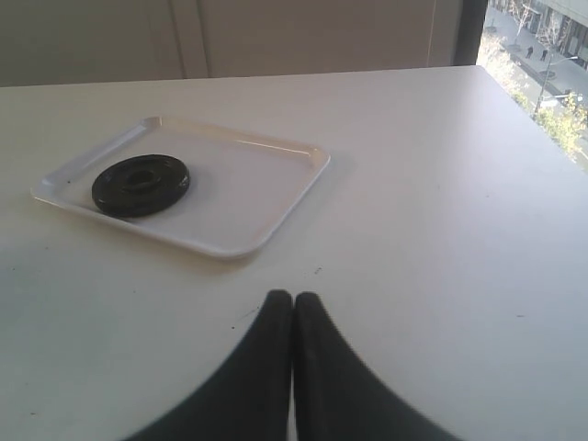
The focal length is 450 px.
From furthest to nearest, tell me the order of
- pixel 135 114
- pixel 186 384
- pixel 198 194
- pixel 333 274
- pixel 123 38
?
pixel 123 38, pixel 135 114, pixel 198 194, pixel 333 274, pixel 186 384

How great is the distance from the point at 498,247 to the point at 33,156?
522 millimetres

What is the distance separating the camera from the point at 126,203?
43.1 cm

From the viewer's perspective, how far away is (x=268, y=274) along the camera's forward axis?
0.365m

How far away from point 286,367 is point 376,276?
28.2 cm

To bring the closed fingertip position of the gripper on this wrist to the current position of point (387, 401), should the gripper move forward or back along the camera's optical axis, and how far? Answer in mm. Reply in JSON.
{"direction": "back", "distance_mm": 48}

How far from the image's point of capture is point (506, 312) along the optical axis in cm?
32.0

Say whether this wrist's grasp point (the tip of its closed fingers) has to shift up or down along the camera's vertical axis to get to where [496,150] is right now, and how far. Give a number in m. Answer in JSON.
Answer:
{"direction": "up", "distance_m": 0.082}

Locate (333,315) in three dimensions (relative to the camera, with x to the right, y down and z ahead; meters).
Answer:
(0.029, 0.086, 0.326)

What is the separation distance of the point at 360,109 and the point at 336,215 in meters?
0.234

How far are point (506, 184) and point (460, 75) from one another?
11.30 inches

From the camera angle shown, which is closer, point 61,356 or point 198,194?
point 61,356

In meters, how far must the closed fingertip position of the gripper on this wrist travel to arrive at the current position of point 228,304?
0.232

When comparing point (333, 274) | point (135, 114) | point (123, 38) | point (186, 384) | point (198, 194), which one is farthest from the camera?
point (123, 38)

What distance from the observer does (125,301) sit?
0.351 meters

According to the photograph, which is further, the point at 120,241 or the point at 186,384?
the point at 120,241

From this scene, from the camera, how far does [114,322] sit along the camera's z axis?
33.5cm

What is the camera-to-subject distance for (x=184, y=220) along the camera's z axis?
1.409 ft

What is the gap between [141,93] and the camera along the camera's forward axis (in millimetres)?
704

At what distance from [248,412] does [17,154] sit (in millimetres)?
602

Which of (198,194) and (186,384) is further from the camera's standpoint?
(198,194)

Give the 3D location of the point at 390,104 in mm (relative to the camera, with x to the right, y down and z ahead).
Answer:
(132, -125, 615)

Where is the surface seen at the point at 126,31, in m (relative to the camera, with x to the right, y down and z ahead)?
(-0.297, -0.293, 0.813)

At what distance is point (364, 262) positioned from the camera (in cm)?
36.9

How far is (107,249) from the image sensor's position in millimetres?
403

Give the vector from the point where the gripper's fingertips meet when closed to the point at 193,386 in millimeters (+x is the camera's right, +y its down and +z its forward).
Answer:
(-62, 88, 168)

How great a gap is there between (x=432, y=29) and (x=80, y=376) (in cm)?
78.8
